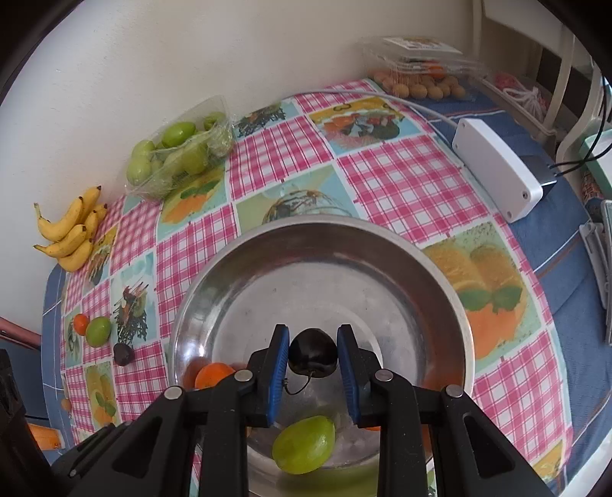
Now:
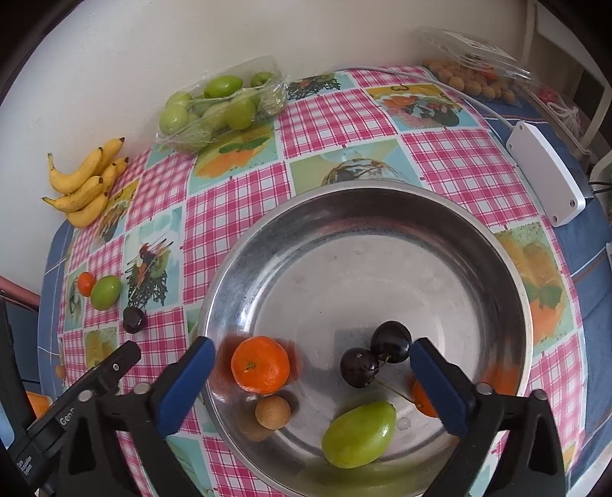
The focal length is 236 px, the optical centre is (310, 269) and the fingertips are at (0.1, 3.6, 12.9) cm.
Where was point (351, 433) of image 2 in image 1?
[294, 442]
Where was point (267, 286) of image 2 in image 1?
[220, 320]
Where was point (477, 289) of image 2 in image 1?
[411, 305]
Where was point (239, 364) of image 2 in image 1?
[199, 387]
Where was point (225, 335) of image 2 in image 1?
[190, 363]
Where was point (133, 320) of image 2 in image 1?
[122, 354]
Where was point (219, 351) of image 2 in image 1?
[187, 377]
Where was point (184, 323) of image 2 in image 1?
[163, 354]
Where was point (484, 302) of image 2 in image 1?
[419, 317]
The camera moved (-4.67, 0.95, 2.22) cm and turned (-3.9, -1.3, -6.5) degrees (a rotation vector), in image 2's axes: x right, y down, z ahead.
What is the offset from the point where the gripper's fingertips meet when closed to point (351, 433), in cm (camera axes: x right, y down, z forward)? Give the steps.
In image 1: (294, 442)
Lens distortion: too large to triangulate
Depth ≈ 11.2 cm
Right of the camera ≈ 2.4 cm
Down from the camera ≈ 9.6 cm
From the fingertips = (right, down, depth) − fingertips = (2.4, 9.6, 11.2) − (0.1, 3.6, 12.9) = (2.3, 6.0, -1.7) cm
Between the fingers? no
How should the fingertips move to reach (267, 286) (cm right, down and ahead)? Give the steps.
In image 1: (220, 320)
Lens distortion: too large to triangulate
Depth ≈ 18.3 cm
Right of the camera = (x − centre x) × depth / focal length = (267 − 310) × 18.3 / 236 = -3.3 cm
Down from the camera = (y − centre y) × depth / focal length = (286 − 269) × 18.3 / 236 = 1.3 cm
From the fingertips = (right, down, depth) − fingertips = (-3.3, 1.3, 18.3) − (0.1, 3.6, 12.9) = (-3.4, -2.3, 5.4) cm
Between the fingers? no
